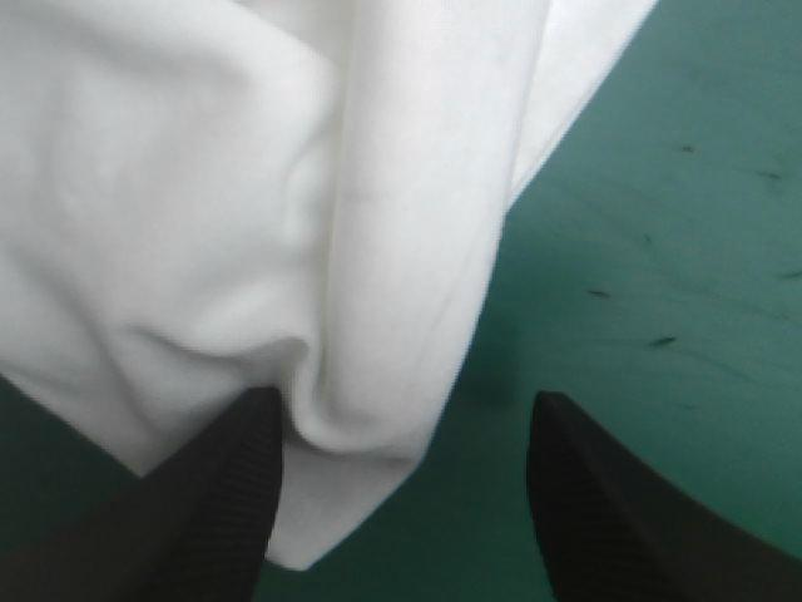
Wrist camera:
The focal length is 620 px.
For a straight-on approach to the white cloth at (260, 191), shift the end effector 26 millimeters left and 48 millimeters up.
